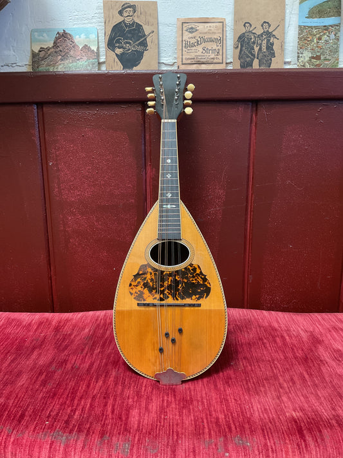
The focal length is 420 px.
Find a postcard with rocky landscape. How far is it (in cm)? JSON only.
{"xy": [64, 49], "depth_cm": 90.4}
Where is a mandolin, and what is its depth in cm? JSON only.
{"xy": [170, 271], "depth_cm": 77.3}
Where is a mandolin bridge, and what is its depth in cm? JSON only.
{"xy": [168, 304], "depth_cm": 76.7}
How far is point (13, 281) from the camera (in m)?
0.999
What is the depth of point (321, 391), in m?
0.714
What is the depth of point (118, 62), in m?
0.903
